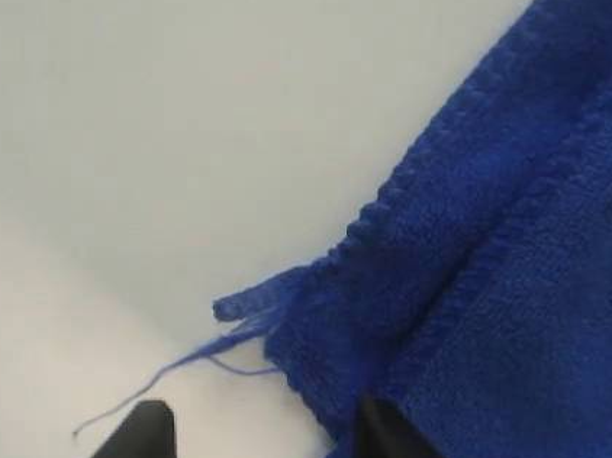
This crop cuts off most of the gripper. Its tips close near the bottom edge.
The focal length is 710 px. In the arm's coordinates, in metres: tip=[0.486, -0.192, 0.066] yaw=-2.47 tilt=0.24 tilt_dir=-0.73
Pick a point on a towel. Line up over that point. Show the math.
Towel: pixel (547, 309)
Going straight down, the gripper lands at: (268, 388)
Offset right in the image ≈ 0.055 m
Offset up in the image ≈ 0.019 m
Image right, in the arm's axes = (cos(yaw), sin(yaw)) = (cos(-2.47), sin(-2.47)) = (-0.783, -0.622)
Image up, in the arm's axes = (-sin(yaw), cos(yaw)) = (0.622, -0.783)
Move = offset right × image right + offset up × image up = 0.055 × (-0.783, -0.622) + 0.019 × (0.622, -0.783) = (-0.031, -0.049) m
Target = tip + move = (0.486, -0.192) + (-0.031, -0.049) = (0.455, -0.241) m
Distance to move = √((-0.031)² + (-0.049)²) = 0.058 m
Lined up before the move (within 0.02 m)? 0.058 ≥ 0.02, so no
